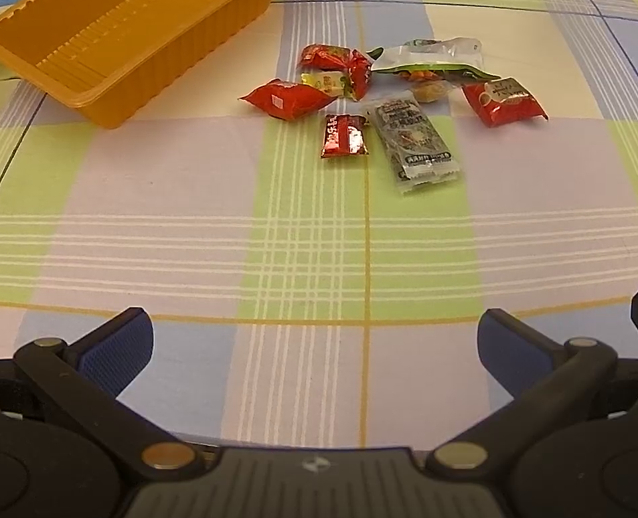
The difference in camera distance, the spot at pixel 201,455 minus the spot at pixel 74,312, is -23.5 cm.
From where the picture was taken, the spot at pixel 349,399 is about 27.4 cm away.
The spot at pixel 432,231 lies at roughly 32.9 cm from the camera.
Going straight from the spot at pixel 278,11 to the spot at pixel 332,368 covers 36.3 cm.
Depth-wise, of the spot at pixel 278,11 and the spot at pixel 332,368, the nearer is the spot at pixel 332,368.
